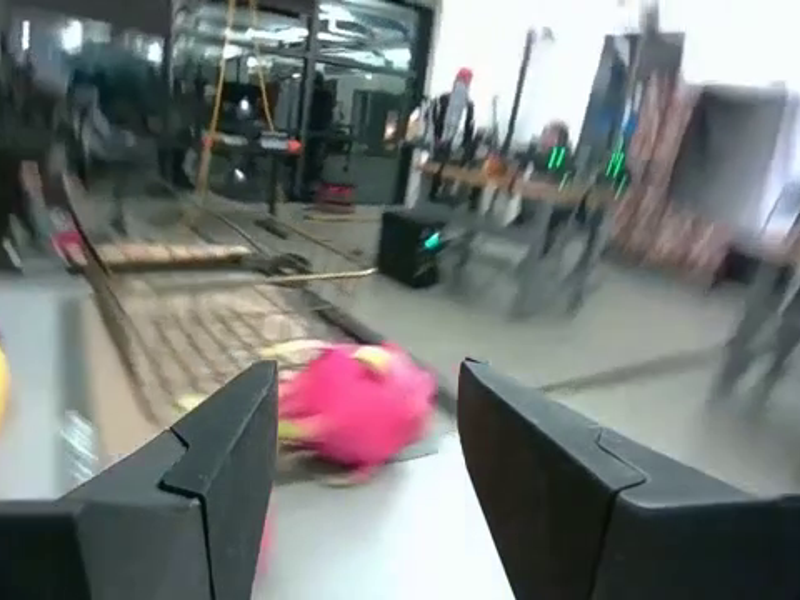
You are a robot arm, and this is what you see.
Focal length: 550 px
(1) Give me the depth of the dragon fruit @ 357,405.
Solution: 36.3cm from the camera.
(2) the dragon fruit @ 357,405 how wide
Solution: I'd say 10.7cm.
